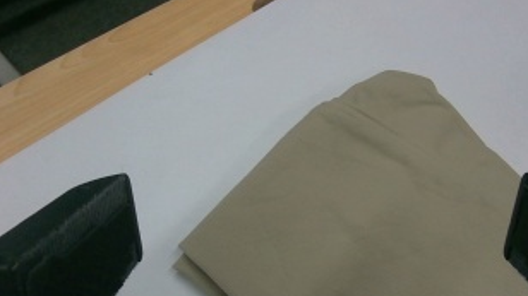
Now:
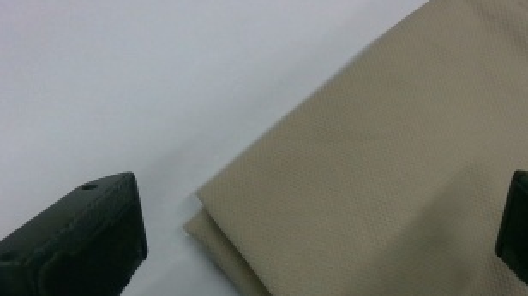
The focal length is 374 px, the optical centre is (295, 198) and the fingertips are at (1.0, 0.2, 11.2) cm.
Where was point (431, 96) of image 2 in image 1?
[316, 170]
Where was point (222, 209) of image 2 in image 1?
[197, 252]
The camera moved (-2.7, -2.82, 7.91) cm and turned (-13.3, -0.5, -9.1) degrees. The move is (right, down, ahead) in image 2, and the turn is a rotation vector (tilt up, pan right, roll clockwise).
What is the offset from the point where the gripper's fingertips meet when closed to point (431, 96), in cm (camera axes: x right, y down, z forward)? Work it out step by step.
Same point in image 1: (316, 170)
Lens distortion: small
Corrected for the turn = (316, 170) rotated by (13.3, 0.5, 9.1) degrees = (332, 84)
Parallax in x = 332 - 431 = -99 px
Pixels from centre = 332 - 295 = 37 px
Depth = (focal length * move right - pixels from centre * move ahead) / parallax = (374 * (-2.7) - 37 * 7.91) / (-99) = (-1009.8 - 292.67) / (-99) = -1302.47 / (-99) = 13.2 cm
Right of the camera = (x - centre x) * depth / focal length = (431 - 295) * 13.2 / 374 = 4.8 cm
Down from the camera = (y - centre y) * depth / focal length = (96 - 198) * 13.2 / 374 = -3.6 cm
Offset = (right, down, depth) - fingertips = (4.8, -3.6, 13.2) - (1.0, 0.2, 11.2) = (3.8, -3.8, 2.0) cm
If I closed now, would that point be between the fingertips? no
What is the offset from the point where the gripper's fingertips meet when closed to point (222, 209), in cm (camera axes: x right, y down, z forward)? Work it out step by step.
Same point in image 1: (197, 252)
Lens distortion: small
Corrected for the turn = (197, 252) rotated by (13.3, 0.5, 9.1) degrees = (200, 149)
Parallax in y = 149 - 209 = -60 px
Pixels from centre = 149 - 198 = -49 px
Depth = (focal length * move down - pixels from centre * move ahead) / parallax = (374 * (-2.82) - (-49) * 7.91) / (-60) = (-1054.68 - (-387.59)) / (-60) = -667.09 / (-60) = 11.1 cm
Right of the camera = (x - centre x) * depth / focal length = (222 - 295) * 11.1 / 374 = -2.2 cm
Down from the camera = (y - centre y) * depth / focal length = (209 - 198) * 11.1 / 374 = 0.3 cm
Offset = (right, down, depth) - fingertips = (-2.2, 0.3, 11.1) - (1.0, 0.2, 11.2) = (-3.2, 0.1, -0.1) cm
If I closed now, would that point be between the fingertips? maybe
